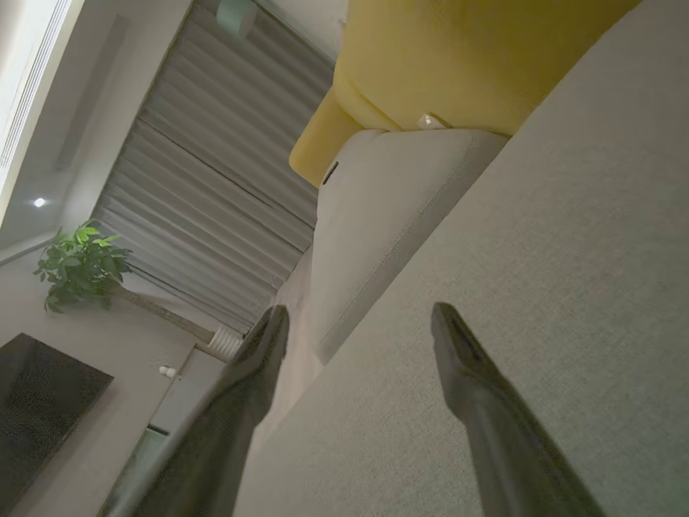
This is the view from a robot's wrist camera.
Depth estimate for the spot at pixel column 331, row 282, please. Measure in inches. The depth is 30.8 inches.
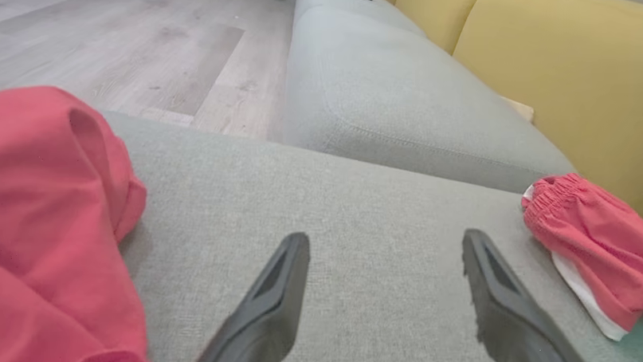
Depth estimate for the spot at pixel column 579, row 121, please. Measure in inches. The depth is 32.1 inches.
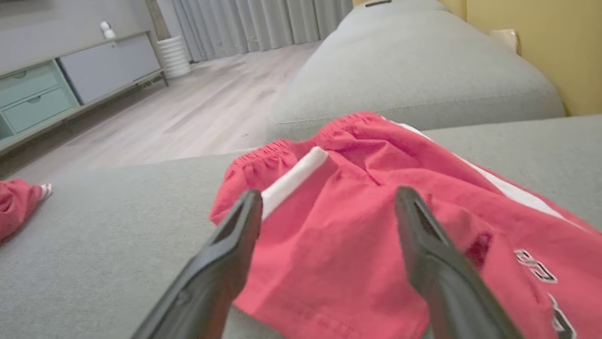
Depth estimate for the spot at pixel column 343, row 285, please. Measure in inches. The depth is 6.8 inches.
